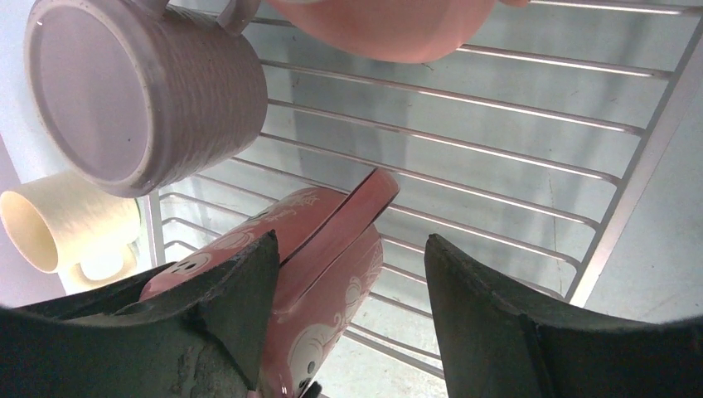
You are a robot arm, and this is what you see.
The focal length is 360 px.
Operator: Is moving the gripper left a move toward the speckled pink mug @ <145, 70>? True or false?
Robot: True
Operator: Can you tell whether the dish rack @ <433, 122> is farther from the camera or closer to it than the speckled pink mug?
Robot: farther
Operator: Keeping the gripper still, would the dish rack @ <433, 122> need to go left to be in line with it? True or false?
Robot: True
